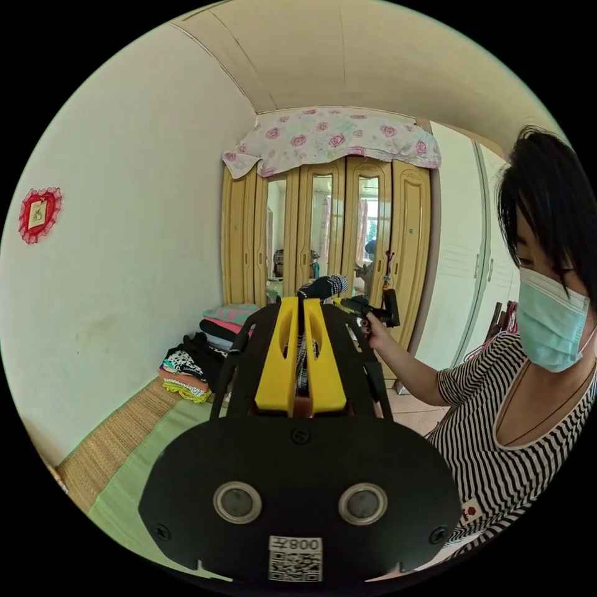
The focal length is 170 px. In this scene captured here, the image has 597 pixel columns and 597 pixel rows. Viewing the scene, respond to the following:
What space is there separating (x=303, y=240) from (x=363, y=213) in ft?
2.46

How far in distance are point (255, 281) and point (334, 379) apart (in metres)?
2.28

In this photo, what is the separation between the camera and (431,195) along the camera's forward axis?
4.753ft

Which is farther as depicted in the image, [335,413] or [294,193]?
[294,193]

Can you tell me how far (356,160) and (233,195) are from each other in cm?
161.0

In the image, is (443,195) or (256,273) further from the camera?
(256,273)

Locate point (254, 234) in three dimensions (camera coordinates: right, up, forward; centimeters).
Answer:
(-61.7, 86.5, 207.9)

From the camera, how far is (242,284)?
2290mm

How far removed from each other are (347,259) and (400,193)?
97.6cm

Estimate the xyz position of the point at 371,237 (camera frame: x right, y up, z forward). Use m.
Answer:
(0.771, 0.730, 1.783)

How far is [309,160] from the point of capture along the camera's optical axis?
5.117 ft

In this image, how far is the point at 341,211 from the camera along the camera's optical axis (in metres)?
1.75

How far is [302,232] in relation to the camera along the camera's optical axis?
1932mm

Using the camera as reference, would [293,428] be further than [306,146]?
No

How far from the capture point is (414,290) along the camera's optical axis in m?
1.78

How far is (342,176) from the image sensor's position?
1.63m

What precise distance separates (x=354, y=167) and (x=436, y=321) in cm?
203.9

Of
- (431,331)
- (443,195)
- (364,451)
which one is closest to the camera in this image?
(364,451)

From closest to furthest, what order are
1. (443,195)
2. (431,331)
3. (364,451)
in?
(364,451), (443,195), (431,331)

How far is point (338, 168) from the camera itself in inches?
63.17

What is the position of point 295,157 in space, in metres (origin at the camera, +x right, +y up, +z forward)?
(-0.078, 1.660, 1.591)

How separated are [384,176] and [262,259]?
1.78m

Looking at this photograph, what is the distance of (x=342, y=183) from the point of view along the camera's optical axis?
1652 millimetres
